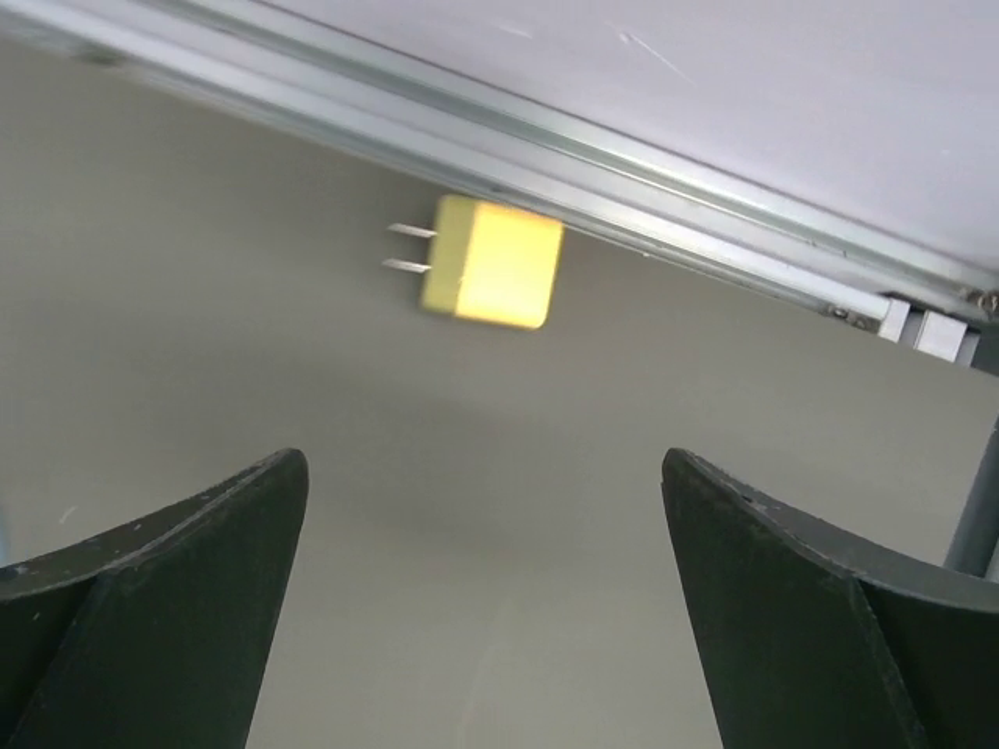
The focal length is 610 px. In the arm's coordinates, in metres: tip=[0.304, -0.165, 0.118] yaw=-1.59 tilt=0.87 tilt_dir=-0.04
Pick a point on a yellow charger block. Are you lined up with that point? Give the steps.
Yellow charger block: pixel (494, 253)
Going straight down, the gripper lands at: (481, 428)
Offset right in the image ~ 0.004 m
Offset up in the image ~ 0.066 m
Image right, in the arm's axes = (cos(yaw), sin(yaw)) = (cos(-1.59), sin(-1.59)) = (-0.019, -1.000)
Image up, in the arm's axes = (-sin(yaw), cos(yaw)) = (1.000, -0.019)
Move = offset right * image right + offset up * image up = 0.004 * (-0.019, -1.000) + 0.066 * (1.000, -0.019) = (0.066, -0.005) m
Goal = tip + move = (0.304, -0.165) + (0.066, -0.005) = (0.370, -0.170) m
Length of the move = sqrt(0.066**2 + (-0.005)**2) = 0.066 m
Lined up (within 0.02 m)? 0.066 >= 0.02, so no
